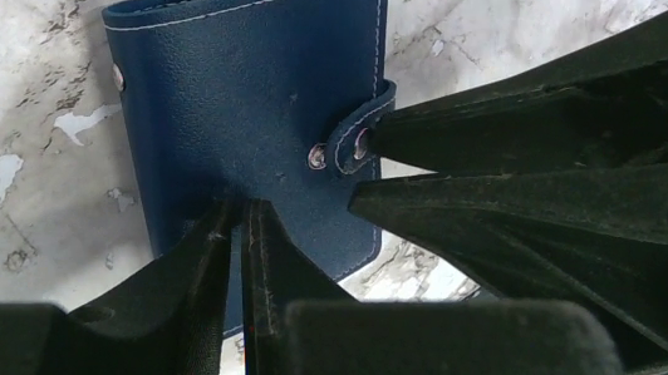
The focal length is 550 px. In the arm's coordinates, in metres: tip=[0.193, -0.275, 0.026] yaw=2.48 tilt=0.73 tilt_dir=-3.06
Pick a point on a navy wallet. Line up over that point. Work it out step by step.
Navy wallet: at (249, 54)
Going straight down, the gripper lands at: (206, 185)
Gap right in the picture ≈ 0.004 m
Gap up in the picture ≈ 0.042 m
Picture right, in the arm's axes = (cos(yaw), sin(yaw)) = (cos(2.48), sin(2.48)) = (-0.789, 0.614)
Picture up, in the arm's axes = (-sin(yaw), cos(yaw)) = (-0.614, -0.789)
Move = gap right · picture right + gap up · picture up = 0.004 · (-0.789, 0.614) + 0.042 · (-0.614, -0.789) = (-0.029, -0.031) m
Goal = tip + move = (0.193, -0.275) + (-0.029, -0.031) = (0.164, -0.306) m
Distance to move = √((-0.029)² + (-0.031)²) = 0.042 m
Already lined up (within 0.02 m)? 0.042 ≥ 0.02, so no
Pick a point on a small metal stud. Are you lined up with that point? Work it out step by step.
Small metal stud: at (315, 158)
Going straight down, the gripper lands at: (206, 185)
Gap right in the picture ≈ 0.025 m
Gap up in the picture ≈ 0.010 m
Picture right, in the arm's axes = (cos(yaw), sin(yaw)) = (cos(2.48), sin(2.48)) = (-0.789, 0.614)
Picture up, in the arm's axes = (-sin(yaw), cos(yaw)) = (-0.614, -0.789)
Move = gap right · picture right + gap up · picture up = 0.025 · (-0.789, 0.614) + 0.010 · (-0.614, -0.789) = (-0.026, 0.007) m
Goal = tip + move = (0.193, -0.275) + (-0.026, 0.007) = (0.167, -0.268) m
Distance to move = √((-0.026)² + 0.007²) = 0.027 m
Lined up (within 0.02 m)? 0.027 ≥ 0.02, so no
